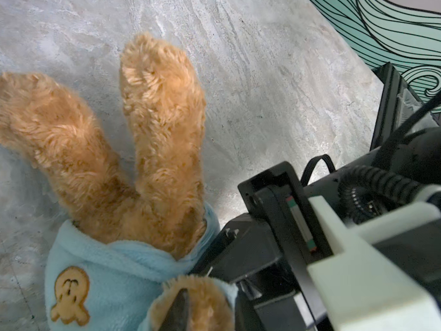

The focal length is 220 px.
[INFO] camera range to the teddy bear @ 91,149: 6 inches
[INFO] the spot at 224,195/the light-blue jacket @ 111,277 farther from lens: the spot at 224,195
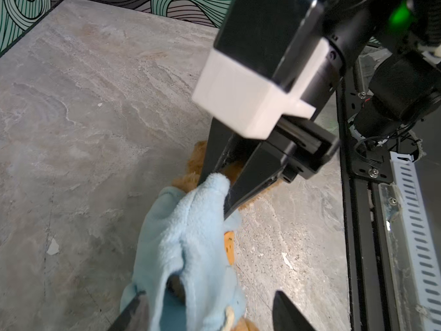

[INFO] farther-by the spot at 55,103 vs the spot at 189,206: 10 inches
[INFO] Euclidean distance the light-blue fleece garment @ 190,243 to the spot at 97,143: 13 inches
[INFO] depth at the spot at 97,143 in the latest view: 14 inches
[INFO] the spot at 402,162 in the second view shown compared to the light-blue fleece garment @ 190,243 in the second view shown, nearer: the light-blue fleece garment @ 190,243 in the second view shown
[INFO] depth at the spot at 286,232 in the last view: 13 inches
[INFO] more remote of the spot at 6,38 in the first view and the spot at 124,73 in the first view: the spot at 6,38 in the first view
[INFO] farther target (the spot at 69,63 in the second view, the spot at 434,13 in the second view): the spot at 69,63 in the second view
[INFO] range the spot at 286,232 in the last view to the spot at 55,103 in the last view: 18 inches
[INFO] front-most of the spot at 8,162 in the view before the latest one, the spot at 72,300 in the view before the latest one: the spot at 72,300 in the view before the latest one
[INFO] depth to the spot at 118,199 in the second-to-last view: 6 inches
